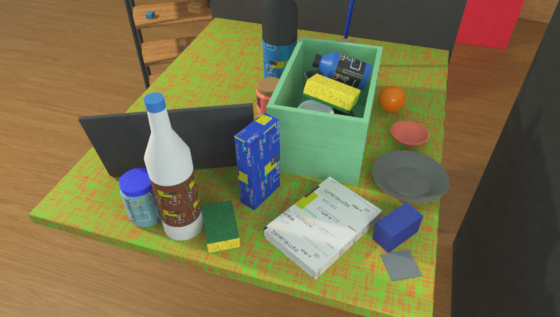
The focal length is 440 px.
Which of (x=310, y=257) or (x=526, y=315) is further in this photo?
(x=526, y=315)

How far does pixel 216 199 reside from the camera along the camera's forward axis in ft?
3.00

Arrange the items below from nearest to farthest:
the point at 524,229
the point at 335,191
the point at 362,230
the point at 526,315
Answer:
the point at 362,230
the point at 335,191
the point at 526,315
the point at 524,229

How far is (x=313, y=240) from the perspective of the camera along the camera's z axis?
0.81 metres

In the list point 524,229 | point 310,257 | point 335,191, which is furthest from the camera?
point 524,229

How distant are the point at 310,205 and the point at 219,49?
712 mm

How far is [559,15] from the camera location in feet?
3.86

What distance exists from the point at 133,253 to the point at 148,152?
1341 millimetres

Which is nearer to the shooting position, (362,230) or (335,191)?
(362,230)

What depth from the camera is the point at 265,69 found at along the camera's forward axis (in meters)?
1.14

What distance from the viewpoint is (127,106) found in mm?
2704

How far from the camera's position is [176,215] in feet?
2.58

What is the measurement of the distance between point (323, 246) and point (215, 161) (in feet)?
1.02

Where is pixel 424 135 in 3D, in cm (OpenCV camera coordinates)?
(34.3, -5.4, 104.3)

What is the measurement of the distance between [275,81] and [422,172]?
1.303 ft

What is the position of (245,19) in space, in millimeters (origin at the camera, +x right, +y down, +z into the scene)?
(-117, -477, 1508)

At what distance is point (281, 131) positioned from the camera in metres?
0.90

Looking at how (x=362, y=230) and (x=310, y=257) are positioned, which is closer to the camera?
(x=310, y=257)

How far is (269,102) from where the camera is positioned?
876mm

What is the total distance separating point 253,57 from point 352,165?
0.59m

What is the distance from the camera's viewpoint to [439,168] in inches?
37.49

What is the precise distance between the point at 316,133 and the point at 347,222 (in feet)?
0.61

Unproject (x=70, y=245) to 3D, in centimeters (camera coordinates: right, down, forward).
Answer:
(-92.4, 38.4, 194.3)
